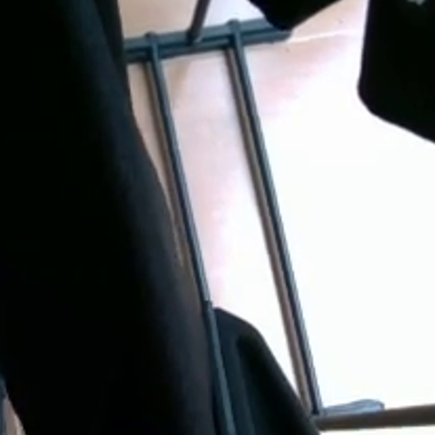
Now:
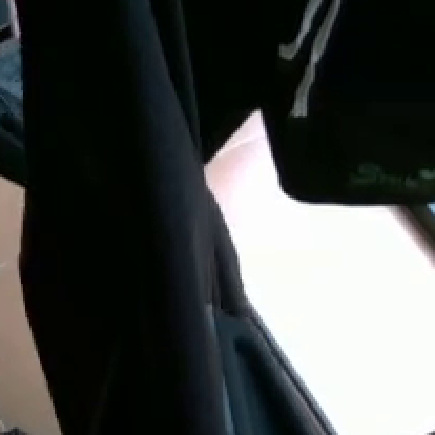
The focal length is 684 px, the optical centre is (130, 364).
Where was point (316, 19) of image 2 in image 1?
out of view
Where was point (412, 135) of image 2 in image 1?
out of view
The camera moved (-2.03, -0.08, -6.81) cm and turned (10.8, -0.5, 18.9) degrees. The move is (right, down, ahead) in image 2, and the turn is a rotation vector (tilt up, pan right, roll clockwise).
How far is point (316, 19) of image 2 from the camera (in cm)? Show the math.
Same point in image 1: out of view, so can't triangulate
Estimated depth ≈ 48.8 cm
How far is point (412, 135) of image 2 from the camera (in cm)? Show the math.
Same point in image 1: out of view, so can't triangulate
Estimated depth ≈ 59.4 cm
